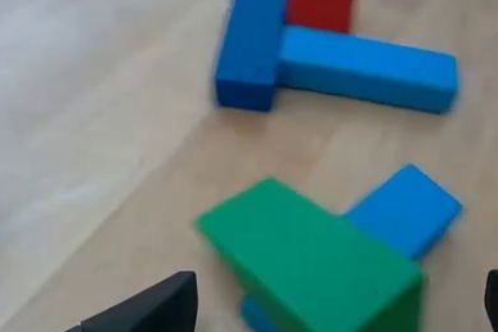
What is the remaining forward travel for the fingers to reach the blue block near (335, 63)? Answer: 8.5 centimetres
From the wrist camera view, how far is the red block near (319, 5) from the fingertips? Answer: 13.4 centimetres
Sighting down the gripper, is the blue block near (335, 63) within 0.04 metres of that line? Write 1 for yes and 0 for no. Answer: 0
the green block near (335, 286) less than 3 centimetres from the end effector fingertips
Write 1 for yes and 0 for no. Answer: 1
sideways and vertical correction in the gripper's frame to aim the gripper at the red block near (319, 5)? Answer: left: 0.1 centimetres, up: 8.2 centimetres
